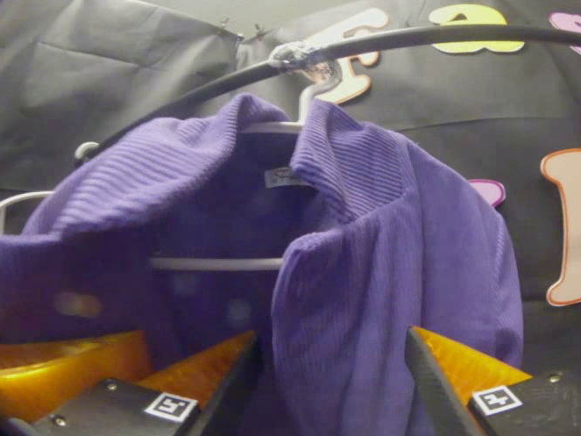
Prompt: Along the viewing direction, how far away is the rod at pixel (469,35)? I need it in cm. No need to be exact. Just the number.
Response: 13

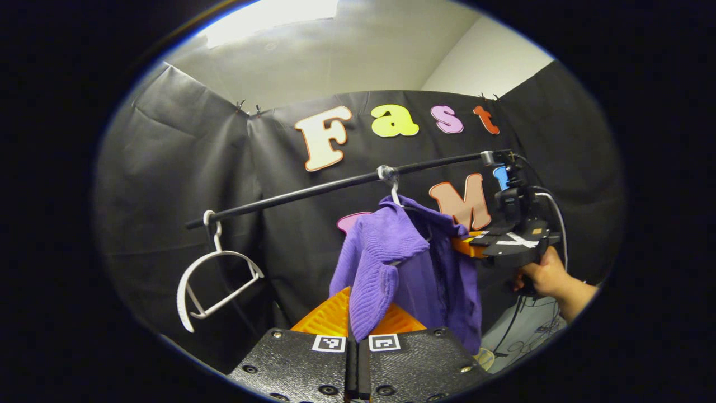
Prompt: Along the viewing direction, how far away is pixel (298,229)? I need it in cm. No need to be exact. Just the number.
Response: 63

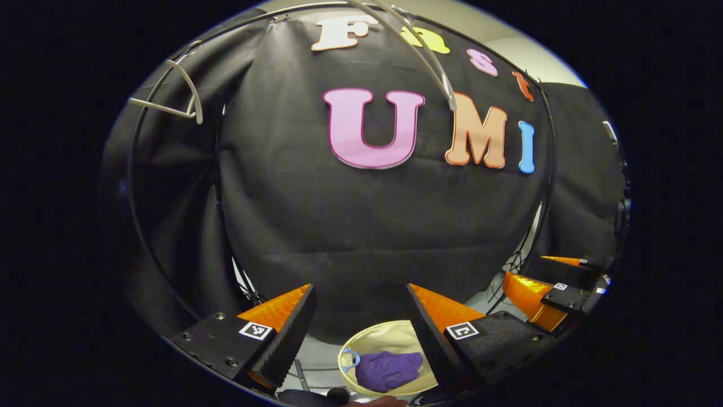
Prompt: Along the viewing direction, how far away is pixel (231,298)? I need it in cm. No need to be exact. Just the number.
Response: 42

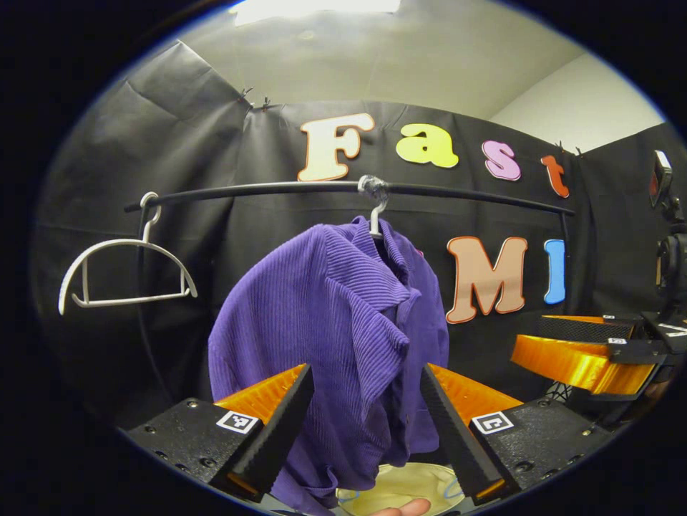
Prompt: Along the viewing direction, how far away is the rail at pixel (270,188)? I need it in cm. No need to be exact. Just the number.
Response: 28

